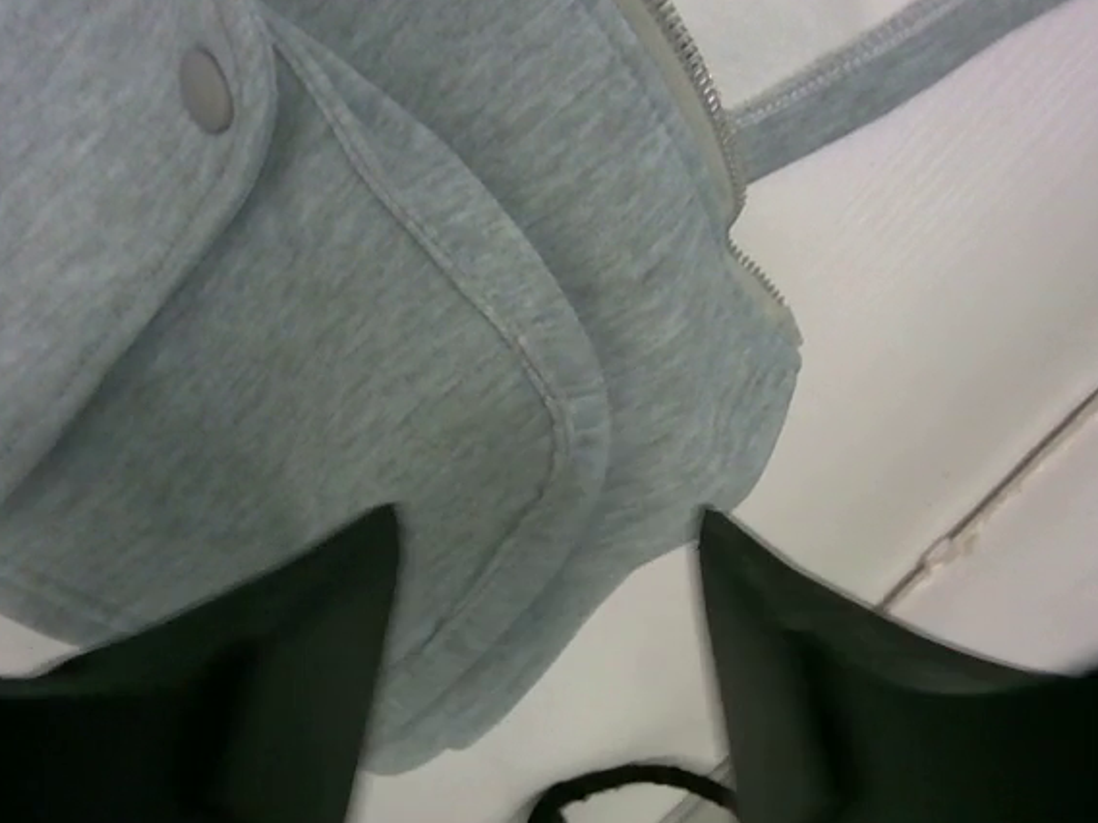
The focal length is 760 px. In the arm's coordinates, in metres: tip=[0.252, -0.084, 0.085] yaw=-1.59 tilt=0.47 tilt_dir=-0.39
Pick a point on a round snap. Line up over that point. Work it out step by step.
Round snap: at (203, 87)
Where the gripper would land: (519, 426)
Error right in the image ≈ -0.062 m
Error up in the image ≈ 0.079 m
Image right, in the arm's axes = (cos(yaw), sin(yaw)) = (cos(-1.59), sin(-1.59)) = (-0.019, -1.000)
Image up, in the arm's axes = (-sin(yaw), cos(yaw)) = (1.000, -0.019)
Move = error right × image right + error up × image up = -0.062 × (-0.019, -1.000) + 0.079 × (1.000, -0.019) = (0.080, 0.060) m
New position = tip + move = (0.252, -0.084) + (0.080, 0.060) = (0.332, -0.024) m
Distance to move = √(0.080² + 0.060²) = 0.100 m
Lined up before the move (within 0.02 m)? 0.100 ≥ 0.02, so no
